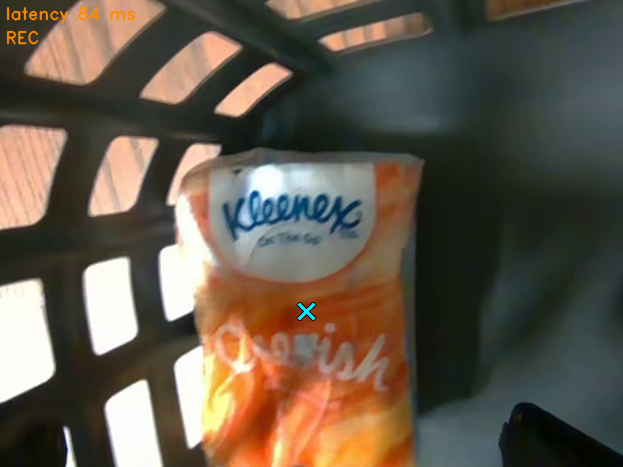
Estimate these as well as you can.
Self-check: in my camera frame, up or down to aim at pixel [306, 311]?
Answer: up
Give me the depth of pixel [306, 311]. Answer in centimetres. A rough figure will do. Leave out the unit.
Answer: 11
